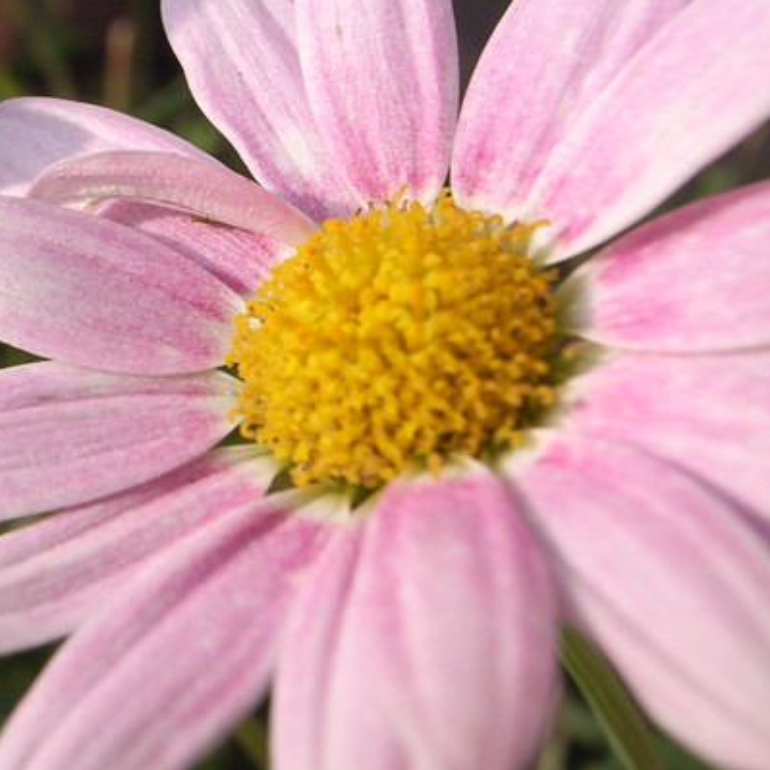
> Tell me the width of the yellow pollen disc at [398, 346] in the real world. Reply in plain English.
The real width of the yellow pollen disc at [398, 346] is roughly 15 mm.
> Quick one: depth of the yellow pollen disc at [398, 346]? Reply in plain English.
The distance from the camera to the yellow pollen disc at [398, 346] is 109 mm.
